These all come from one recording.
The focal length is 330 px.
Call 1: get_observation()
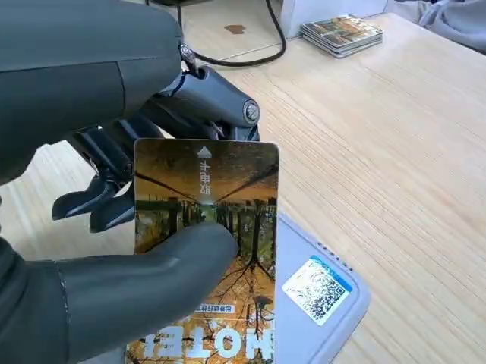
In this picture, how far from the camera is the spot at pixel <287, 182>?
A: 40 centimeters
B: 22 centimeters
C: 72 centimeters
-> B
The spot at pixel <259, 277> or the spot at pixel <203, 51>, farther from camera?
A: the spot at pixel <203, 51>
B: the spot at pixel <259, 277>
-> A
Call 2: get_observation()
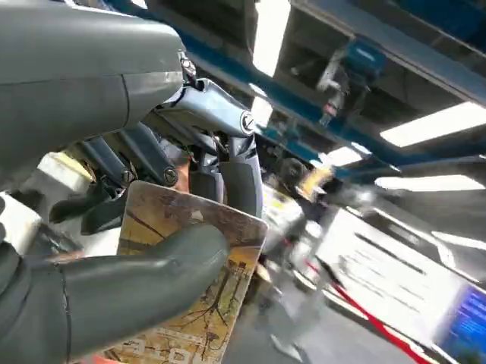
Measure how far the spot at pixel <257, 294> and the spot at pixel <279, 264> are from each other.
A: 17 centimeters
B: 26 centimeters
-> B
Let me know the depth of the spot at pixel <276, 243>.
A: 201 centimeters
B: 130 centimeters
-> A
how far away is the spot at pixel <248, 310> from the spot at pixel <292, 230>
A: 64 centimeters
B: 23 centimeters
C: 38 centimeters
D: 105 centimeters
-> A
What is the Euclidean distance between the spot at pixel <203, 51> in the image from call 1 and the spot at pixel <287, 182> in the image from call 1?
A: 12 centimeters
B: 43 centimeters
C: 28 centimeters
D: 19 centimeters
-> D
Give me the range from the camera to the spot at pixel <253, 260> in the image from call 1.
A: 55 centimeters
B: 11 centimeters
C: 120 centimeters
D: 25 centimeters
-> B
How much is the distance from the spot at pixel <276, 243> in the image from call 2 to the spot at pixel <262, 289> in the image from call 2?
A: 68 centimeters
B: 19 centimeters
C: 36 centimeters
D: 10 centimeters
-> C
